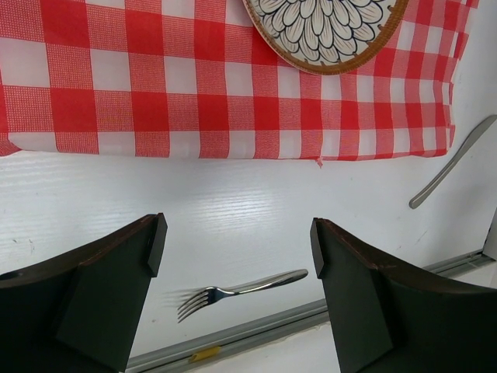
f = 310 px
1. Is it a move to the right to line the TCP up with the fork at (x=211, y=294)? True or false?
False.
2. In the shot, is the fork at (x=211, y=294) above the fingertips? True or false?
False.
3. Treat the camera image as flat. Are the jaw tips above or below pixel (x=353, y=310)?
Above.
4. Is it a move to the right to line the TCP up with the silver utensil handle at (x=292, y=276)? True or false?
True.
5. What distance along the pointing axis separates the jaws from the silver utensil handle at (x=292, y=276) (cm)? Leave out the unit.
10
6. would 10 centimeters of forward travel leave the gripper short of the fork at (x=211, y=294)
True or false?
False.
